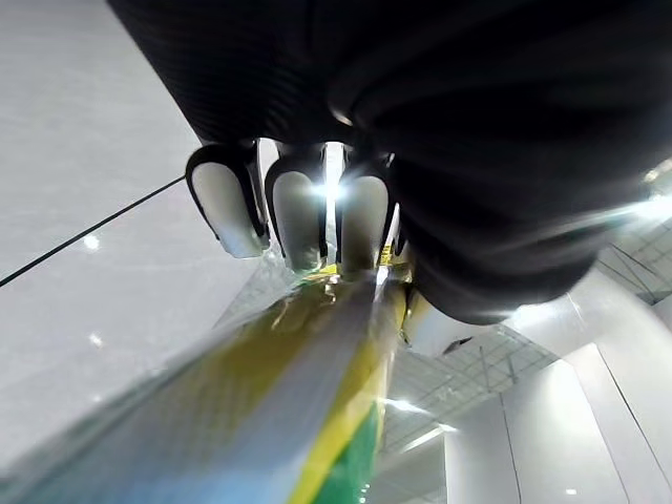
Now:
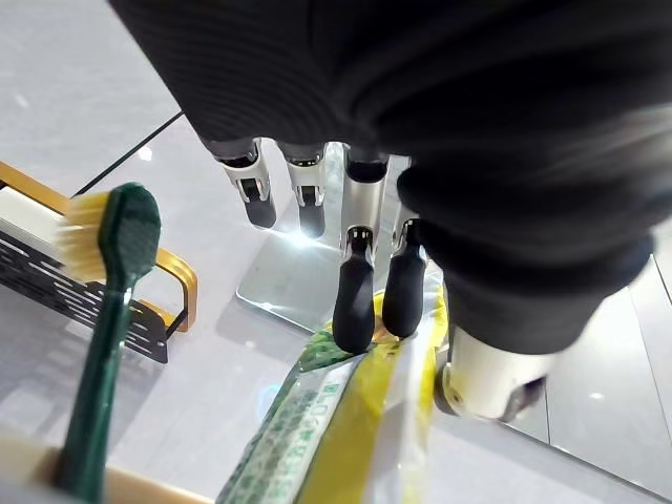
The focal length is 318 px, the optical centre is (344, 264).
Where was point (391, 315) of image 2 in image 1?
moved
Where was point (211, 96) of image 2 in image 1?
on the gripper
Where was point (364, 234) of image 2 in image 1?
moved
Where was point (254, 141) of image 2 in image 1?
on the gripper
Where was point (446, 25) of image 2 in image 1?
on the gripper
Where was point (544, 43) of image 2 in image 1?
on the gripper
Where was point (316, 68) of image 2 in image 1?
on the gripper
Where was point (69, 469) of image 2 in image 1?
on the gripper
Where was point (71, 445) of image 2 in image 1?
on the gripper
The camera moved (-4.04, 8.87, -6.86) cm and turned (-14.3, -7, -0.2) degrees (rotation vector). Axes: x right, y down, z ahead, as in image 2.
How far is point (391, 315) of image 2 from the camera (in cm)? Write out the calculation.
Same point in image 1: it moved, so can't triangulate
Estimated depth ≈ 12.9 cm
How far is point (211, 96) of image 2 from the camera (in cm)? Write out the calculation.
Same point in image 1: it moves with the camera, so can't triangulate
Estimated depth ≈ 7.1 cm
